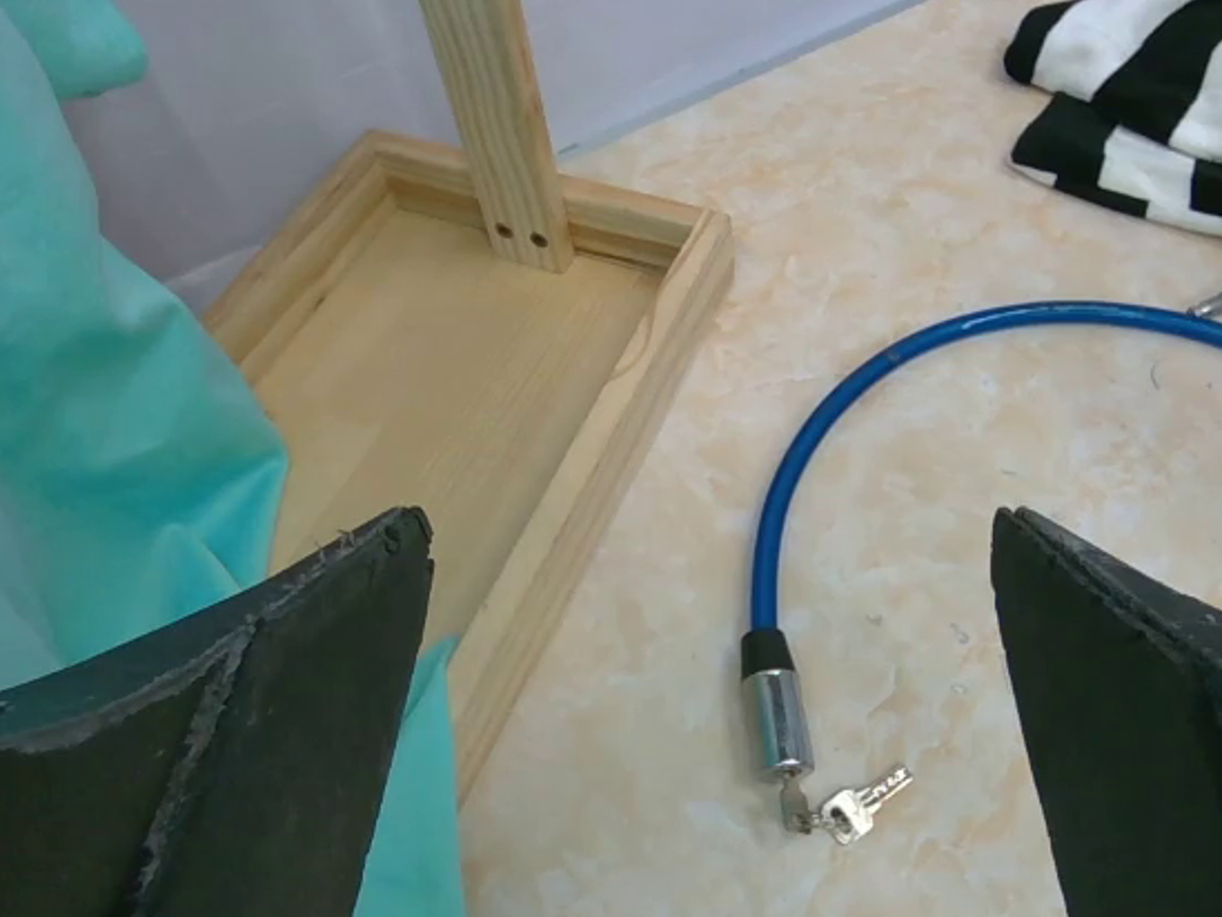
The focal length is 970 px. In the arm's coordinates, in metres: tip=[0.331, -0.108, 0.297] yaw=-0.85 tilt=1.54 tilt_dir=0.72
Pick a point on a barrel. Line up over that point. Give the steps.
Barrel: pixel (773, 717)
Going straight down, the gripper lands at: (776, 913)
Error right in the image ≈ 0.004 m
Error up in the image ≈ 0.066 m
Image right, in the arm's axes = (cos(yaw), sin(yaw)) = (cos(-0.85), sin(-0.85)) = (0.660, -0.751)
Image up, in the arm's axes = (-sin(yaw), cos(yaw)) = (0.751, 0.660)
Move = error right · image right + error up · image up = 0.004 · (0.660, -0.751) + 0.066 · (0.751, 0.660) = (0.052, 0.041) m
Target = tip + move = (0.331, -0.108) + (0.052, 0.041) = (0.383, -0.067) m
Distance to move = √(0.052² + 0.041²) = 0.066 m
Lined up already (within 0.02 m)? 0.066 ≥ 0.02, so no
